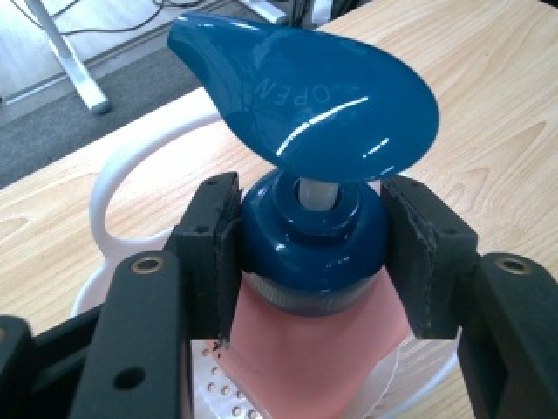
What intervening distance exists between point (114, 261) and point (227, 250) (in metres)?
0.065

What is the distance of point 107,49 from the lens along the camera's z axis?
1.453 meters

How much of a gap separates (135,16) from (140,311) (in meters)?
1.800

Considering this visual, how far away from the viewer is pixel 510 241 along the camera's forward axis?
0.234 metres

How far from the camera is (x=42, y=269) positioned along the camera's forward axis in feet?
0.819

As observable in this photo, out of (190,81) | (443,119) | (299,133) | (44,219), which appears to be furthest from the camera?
(190,81)

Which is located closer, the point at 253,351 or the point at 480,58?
the point at 253,351

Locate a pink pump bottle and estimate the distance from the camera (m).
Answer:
(318, 348), 0.093 m

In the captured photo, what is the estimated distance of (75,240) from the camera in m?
0.261

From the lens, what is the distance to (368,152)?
0.061 meters

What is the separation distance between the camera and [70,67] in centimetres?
134.5

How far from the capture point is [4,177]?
114.6 cm

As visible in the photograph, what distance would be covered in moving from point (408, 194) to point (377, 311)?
0.032 meters

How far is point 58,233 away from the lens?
265 mm

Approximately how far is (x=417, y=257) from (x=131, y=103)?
1.359 metres

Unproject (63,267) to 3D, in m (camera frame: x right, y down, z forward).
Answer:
(-0.141, 0.038, 0.249)

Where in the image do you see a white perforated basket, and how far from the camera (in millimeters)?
(112, 175), 113 millimeters

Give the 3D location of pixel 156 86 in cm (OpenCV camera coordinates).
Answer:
(-42.6, -42.7, 132.0)

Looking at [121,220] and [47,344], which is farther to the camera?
[121,220]
